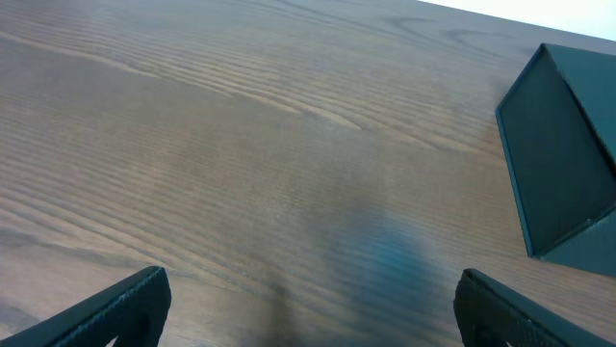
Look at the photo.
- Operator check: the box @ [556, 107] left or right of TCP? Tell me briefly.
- In this image, the box @ [556, 107] sits on the gripper's right.
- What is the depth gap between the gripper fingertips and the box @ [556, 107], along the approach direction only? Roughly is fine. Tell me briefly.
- The gripper's remaining advance to be level with the box @ [556, 107] is 18 centimeters.
